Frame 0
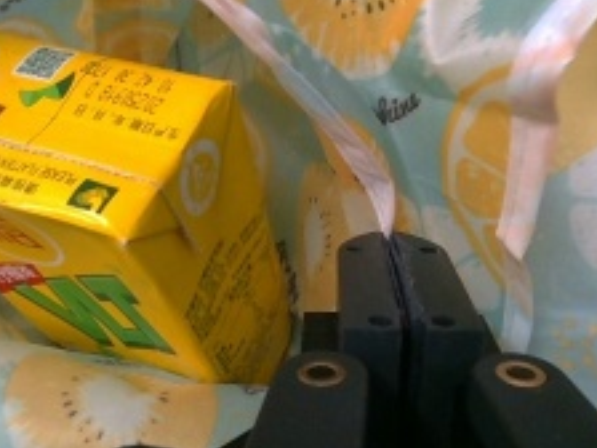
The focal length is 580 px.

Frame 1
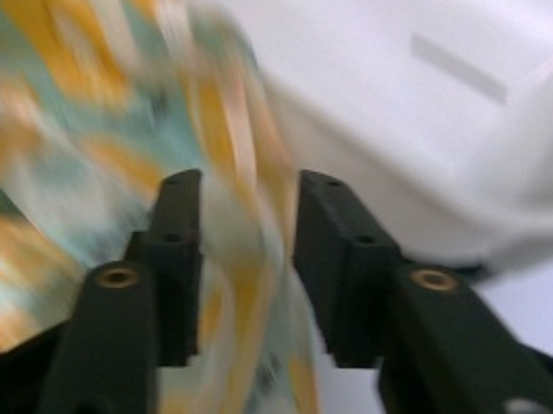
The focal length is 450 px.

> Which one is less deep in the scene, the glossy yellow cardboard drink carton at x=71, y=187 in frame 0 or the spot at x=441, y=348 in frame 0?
the spot at x=441, y=348 in frame 0
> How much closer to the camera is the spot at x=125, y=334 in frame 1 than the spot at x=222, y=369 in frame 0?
8.0 cm
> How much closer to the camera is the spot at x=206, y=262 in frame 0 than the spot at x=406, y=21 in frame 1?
4.5 cm
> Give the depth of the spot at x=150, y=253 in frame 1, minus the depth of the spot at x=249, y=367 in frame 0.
-8.6 cm
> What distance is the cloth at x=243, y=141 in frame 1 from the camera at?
approx. 12.5 cm
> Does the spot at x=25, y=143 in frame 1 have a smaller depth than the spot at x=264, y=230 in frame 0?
yes
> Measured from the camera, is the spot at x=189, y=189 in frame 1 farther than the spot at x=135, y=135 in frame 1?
no
